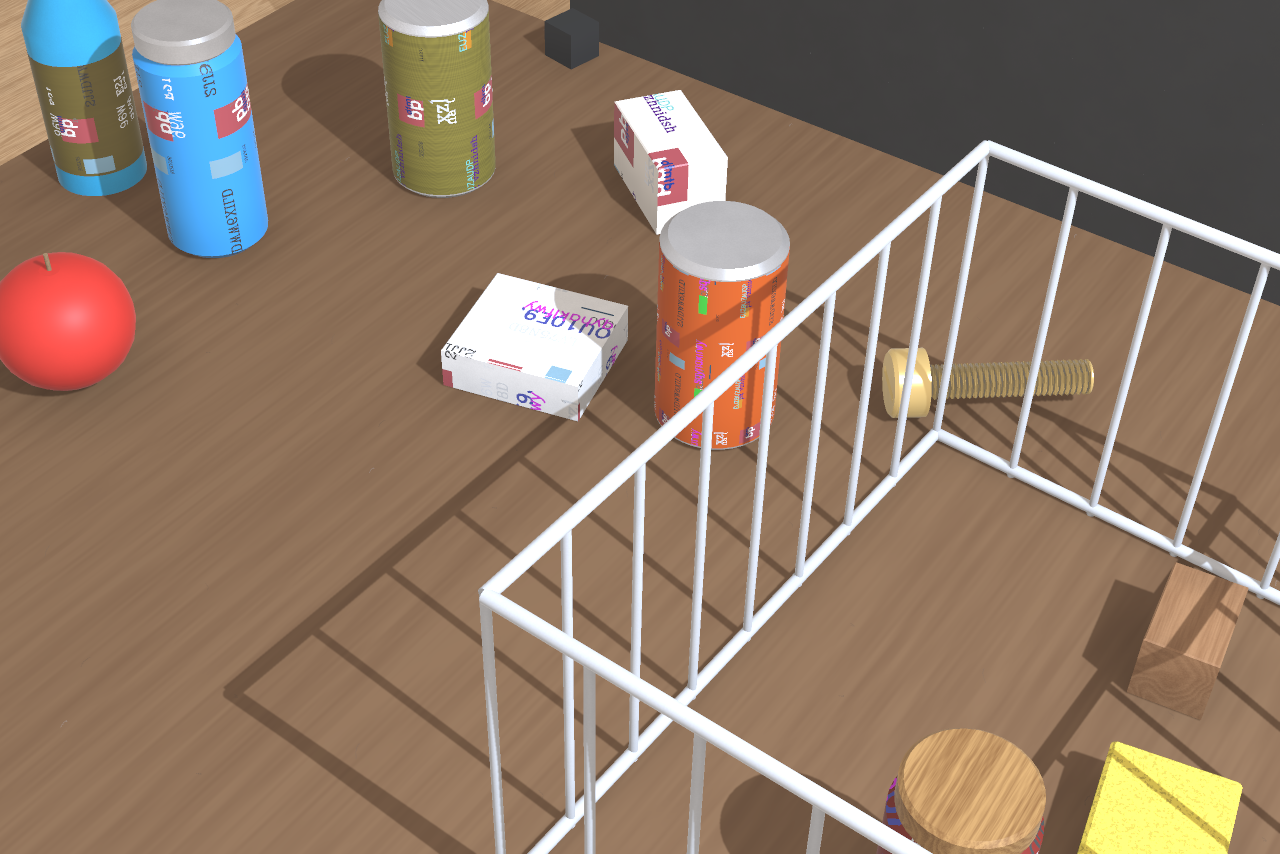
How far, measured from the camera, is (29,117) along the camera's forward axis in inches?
94.23

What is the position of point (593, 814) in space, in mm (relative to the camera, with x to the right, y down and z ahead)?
(-17, 144, 659)

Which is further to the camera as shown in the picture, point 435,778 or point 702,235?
point 702,235

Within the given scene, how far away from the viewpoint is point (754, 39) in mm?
1523

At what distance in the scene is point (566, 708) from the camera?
2.354 ft

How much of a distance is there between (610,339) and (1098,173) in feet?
1.880

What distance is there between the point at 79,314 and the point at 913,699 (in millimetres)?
476

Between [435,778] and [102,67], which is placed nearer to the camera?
[435,778]

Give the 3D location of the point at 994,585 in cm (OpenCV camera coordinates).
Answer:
(17.7, 7.9, 88.4)

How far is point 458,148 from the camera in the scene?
1.096 m

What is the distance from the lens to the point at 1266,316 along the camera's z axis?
3.437 feet

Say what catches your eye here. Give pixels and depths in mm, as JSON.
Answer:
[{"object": "jar", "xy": [200, 126], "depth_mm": 1003}, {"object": "bolt", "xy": [977, 380], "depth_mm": 963}]

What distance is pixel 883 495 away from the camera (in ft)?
3.030

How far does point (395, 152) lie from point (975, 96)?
1.741ft

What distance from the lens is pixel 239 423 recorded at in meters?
0.963

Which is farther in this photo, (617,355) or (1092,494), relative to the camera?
(617,355)

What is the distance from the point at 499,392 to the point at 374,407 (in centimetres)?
6.9

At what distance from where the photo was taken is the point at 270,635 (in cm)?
85.2
